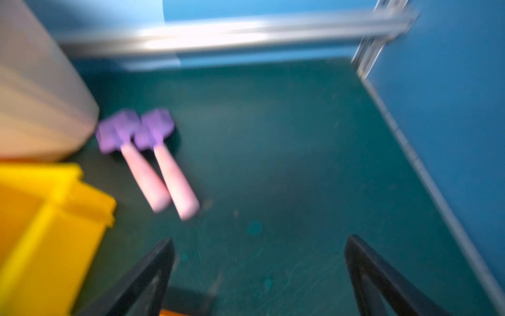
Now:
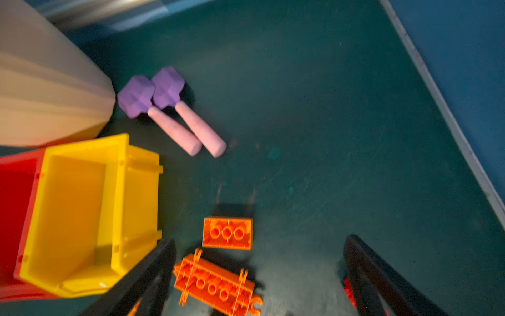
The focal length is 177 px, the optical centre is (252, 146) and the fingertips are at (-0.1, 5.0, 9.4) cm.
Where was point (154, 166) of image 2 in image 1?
[102, 215]
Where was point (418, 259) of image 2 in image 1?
out of view
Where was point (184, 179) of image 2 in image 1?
[134, 240]
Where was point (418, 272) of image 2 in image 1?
out of view
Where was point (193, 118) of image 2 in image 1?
[169, 166]
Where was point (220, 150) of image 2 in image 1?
[190, 211]
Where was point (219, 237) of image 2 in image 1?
out of view
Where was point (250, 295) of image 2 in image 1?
out of view
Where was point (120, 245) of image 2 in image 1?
out of view
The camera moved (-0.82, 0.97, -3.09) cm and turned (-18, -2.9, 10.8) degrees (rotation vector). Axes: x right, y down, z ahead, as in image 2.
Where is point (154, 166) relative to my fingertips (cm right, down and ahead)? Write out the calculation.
Same point in image 1: (102, 215)
Lens distortion: small, but non-square pixels can throw off triangulation
Depth ≈ 26.9 cm
Right of the camera ≈ -14.9 cm
Down from the camera ≈ 2.8 cm
From the fingertips = (right, down, depth) - fingertips = (-14.9, 2.8, 26.9) - (-0.1, 5.0, 9.4) = (-14.8, -2.2, 17.5) cm
Between the fingers? no
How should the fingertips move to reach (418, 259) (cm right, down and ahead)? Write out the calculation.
Same point in image 1: out of view, so can't triangulate
Depth ≈ 21.2 cm
Right of the camera ≈ 19.8 cm
Down from the camera ≈ 12.7 cm
From the fingertips = (right, down, depth) - fingertips = (19.8, 12.7, 21.2) - (-0.1, 5.0, 9.4) = (19.9, 7.7, 11.8) cm
Between the fingers? no
